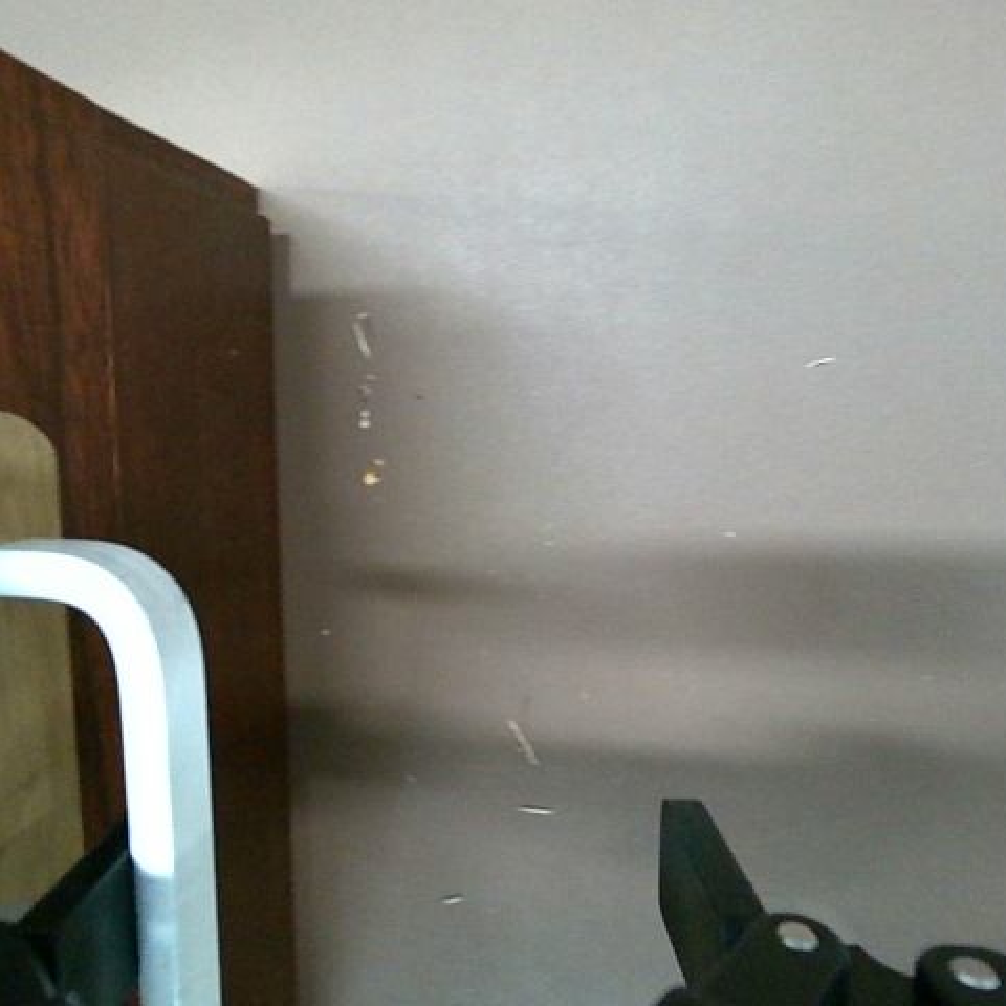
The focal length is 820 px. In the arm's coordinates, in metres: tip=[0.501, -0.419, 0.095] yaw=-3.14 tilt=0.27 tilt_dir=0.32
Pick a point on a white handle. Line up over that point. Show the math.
White handle: at (158, 734)
Where the gripper would land: (521, 652)
Error right in the picture ≈ -0.027 m
Error up in the picture ≈ 0.035 m, ignoring height (the point only appears below the landing spot because of the viewpoint)
Picture right, in the arm's axes = (cos(yaw), sin(yaw)) = (cos(-3.14), sin(-3.14)) = (-1.000, -0.002)
Picture up, in the arm's axes = (-sin(yaw), cos(yaw)) = (0.002, -1.000)
Move = error right × picture right + error up × picture up = -0.027 × (-1.000, -0.002) + 0.035 × (0.002, -1.000) = (0.027, -0.035) m
New position = tip + move = (0.501, -0.419) + (0.027, -0.035) = (0.528, -0.454) m
Distance to move = √(0.027² + (-0.035)²) = 0.044 m
Lined up already (within 0.02 m)? 0.044 ≥ 0.02, so no
